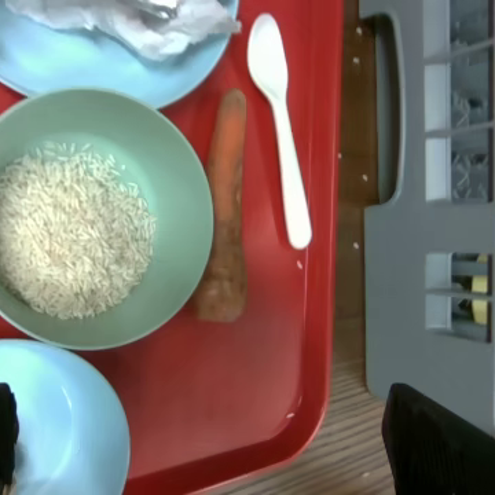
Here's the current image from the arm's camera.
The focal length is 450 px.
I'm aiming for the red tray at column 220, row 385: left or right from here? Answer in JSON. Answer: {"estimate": "right"}
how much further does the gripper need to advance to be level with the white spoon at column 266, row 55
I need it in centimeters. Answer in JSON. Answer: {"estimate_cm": 25.1}
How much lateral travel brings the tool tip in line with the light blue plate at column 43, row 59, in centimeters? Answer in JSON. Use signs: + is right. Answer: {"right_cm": -8.3}
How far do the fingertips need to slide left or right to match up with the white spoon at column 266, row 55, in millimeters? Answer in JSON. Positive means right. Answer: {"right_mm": 41}
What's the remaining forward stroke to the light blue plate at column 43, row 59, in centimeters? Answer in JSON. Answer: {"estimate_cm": 17.8}
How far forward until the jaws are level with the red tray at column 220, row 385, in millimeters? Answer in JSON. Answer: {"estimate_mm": 160}
